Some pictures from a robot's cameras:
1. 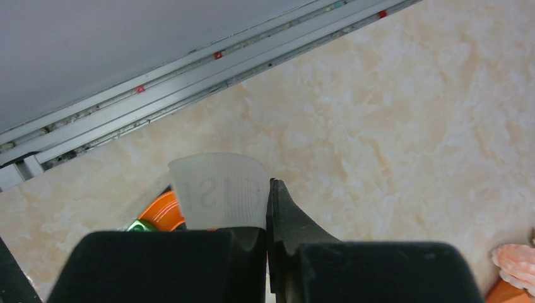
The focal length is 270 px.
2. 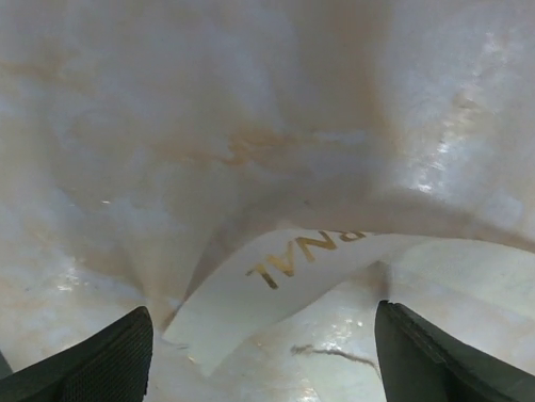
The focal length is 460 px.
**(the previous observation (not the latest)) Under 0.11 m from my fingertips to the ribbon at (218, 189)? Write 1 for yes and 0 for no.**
1

